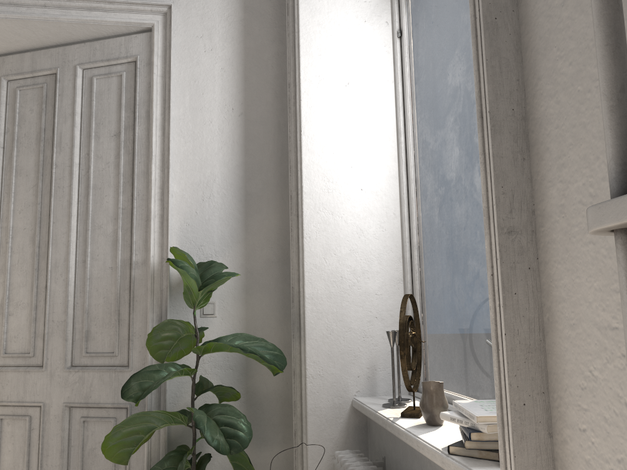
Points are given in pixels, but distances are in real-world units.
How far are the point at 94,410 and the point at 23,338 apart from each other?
0.56m

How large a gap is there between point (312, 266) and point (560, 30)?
1.97 meters

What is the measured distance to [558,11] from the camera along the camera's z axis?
0.56 metres

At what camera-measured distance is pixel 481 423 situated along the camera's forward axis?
128 cm

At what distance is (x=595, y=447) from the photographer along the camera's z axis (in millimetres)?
503

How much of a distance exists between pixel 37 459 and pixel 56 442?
0.15m

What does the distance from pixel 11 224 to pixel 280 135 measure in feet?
5.03

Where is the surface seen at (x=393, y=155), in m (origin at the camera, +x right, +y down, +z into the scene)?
(0.37, -0.37, 2.61)

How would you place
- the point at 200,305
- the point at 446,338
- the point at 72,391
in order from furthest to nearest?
1. the point at 72,391
2. the point at 200,305
3. the point at 446,338

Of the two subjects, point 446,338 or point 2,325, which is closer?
point 446,338

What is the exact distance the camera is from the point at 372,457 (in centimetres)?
235

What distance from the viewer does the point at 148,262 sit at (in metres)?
2.73

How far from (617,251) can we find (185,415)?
7.26ft

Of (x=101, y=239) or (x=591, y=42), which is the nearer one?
(x=591, y=42)

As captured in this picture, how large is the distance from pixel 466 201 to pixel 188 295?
3.98 ft

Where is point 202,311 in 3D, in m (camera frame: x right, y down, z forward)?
(-0.55, 0.38, 2.73)

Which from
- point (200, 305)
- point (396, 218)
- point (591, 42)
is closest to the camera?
point (591, 42)

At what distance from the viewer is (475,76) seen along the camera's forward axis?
718 mm

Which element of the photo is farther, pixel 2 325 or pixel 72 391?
pixel 2 325

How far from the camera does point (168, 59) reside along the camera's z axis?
9.41 feet

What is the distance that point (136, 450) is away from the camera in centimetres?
252

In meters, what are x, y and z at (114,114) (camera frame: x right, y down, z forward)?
(-1.05, -0.63, 2.94)

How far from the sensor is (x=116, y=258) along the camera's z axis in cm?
281
